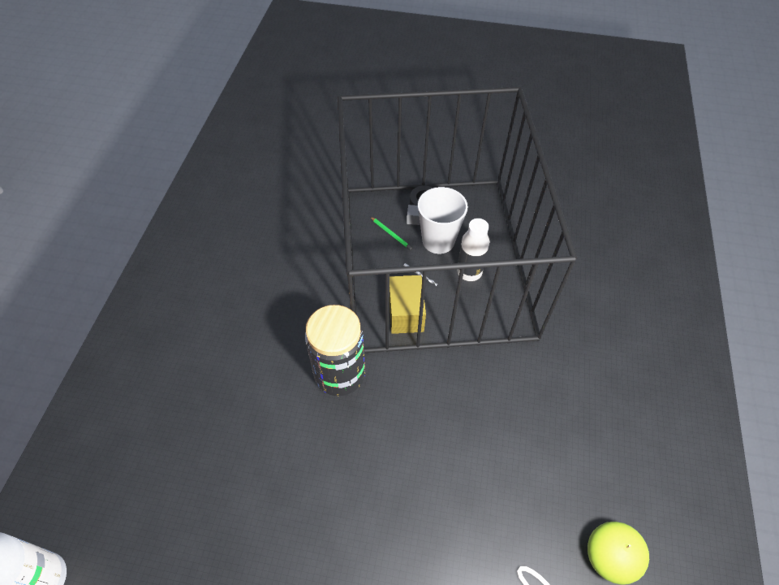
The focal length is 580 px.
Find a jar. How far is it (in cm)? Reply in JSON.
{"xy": [336, 349], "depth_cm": 75.9}
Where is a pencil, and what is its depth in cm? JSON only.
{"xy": [392, 234], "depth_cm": 104.1}
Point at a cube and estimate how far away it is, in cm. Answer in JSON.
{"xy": [413, 215], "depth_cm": 104.2}
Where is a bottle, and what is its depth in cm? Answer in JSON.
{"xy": [474, 248], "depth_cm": 92.1}
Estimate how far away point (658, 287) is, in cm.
98.8
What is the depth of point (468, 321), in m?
0.95
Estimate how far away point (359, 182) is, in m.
1.12
